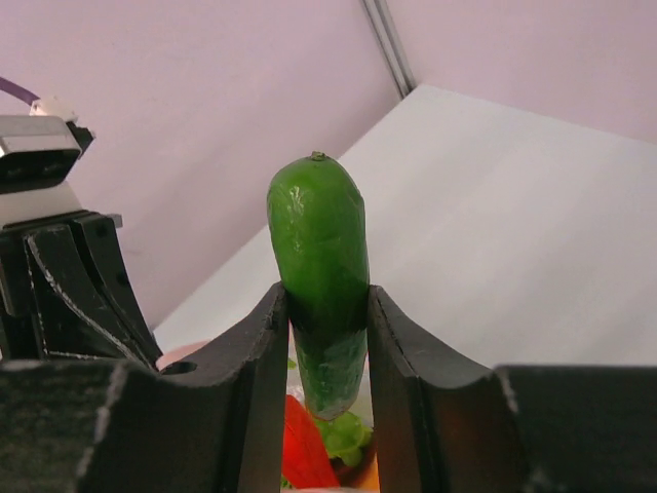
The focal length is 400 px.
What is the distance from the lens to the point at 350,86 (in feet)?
2.519

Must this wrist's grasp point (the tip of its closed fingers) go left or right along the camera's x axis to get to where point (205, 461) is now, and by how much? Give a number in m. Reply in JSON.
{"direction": "left", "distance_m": 0.018}

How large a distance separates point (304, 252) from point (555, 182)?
50.2cm

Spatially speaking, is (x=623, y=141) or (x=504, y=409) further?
(x=623, y=141)

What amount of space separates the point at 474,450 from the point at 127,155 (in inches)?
27.02

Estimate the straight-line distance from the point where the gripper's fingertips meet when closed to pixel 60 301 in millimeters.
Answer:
180

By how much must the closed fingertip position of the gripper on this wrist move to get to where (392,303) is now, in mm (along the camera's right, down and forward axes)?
(20, 0, -25)

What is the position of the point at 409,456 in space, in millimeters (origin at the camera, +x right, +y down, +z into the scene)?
(14, 38, 73)

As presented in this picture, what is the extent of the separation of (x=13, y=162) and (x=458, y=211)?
1.633 feet

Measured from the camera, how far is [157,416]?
0.045m

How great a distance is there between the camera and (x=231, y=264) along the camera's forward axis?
0.744 meters

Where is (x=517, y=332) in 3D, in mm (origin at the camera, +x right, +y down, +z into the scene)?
(203, 91, 438)

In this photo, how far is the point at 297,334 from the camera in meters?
0.148

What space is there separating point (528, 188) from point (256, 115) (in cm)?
45.4

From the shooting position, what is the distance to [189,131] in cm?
65.3

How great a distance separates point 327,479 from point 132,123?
56.0cm

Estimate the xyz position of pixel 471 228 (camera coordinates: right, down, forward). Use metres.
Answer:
(0.187, -0.028, 0.542)

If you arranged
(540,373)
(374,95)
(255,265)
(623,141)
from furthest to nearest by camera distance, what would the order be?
(374,95) → (255,265) → (623,141) → (540,373)

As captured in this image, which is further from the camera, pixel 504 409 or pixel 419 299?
pixel 419 299

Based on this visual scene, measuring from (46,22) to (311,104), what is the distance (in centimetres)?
40.2

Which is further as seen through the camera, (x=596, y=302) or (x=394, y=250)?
(x=394, y=250)

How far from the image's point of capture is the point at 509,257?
0.493 meters

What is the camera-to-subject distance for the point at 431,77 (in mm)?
733

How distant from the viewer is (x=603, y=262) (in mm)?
437

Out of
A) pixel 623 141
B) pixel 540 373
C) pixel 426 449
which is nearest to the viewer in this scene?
pixel 540 373

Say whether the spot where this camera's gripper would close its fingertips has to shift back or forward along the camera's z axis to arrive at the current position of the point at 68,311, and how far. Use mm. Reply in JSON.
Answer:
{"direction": "forward", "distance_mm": 86}

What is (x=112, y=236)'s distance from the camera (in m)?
0.264
